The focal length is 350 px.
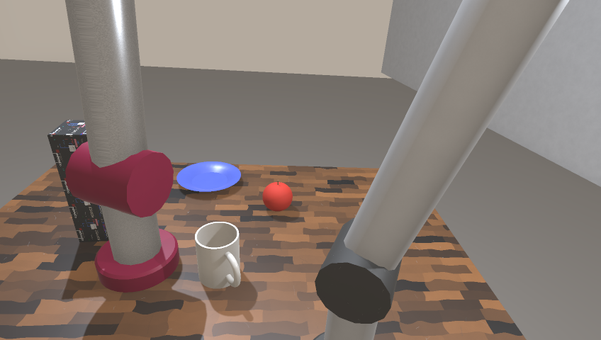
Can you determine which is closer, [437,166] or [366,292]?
[437,166]

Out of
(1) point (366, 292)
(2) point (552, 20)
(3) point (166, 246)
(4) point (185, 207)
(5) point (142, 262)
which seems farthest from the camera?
(4) point (185, 207)

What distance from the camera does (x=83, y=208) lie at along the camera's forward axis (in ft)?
1.962

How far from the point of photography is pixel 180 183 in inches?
31.29

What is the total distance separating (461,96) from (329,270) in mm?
185

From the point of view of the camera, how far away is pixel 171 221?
2.296 feet

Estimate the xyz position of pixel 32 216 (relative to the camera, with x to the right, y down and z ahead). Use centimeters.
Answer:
(-53.1, 9.2, 68.7)

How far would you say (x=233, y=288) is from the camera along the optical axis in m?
0.556

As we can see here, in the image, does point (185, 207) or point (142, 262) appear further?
point (185, 207)

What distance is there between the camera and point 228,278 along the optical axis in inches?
21.42

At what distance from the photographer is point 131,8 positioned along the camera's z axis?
1.371 feet

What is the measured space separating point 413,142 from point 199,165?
0.717 meters

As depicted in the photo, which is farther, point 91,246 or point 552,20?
point 91,246

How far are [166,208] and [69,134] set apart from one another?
253 millimetres

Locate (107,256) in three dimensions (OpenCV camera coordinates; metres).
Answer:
(-0.308, 0.138, 0.555)

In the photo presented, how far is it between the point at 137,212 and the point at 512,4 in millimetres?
469

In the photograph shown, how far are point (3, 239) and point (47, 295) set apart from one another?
0.637 feet

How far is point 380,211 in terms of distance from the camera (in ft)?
0.942

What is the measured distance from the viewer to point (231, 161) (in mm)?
2475

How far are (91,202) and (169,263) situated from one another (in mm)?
149

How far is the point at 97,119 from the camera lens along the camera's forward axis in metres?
0.438

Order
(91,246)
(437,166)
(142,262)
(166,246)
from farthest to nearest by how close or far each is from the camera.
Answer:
(91,246)
(166,246)
(142,262)
(437,166)

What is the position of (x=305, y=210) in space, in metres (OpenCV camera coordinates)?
(0.012, 0.088, 0.764)
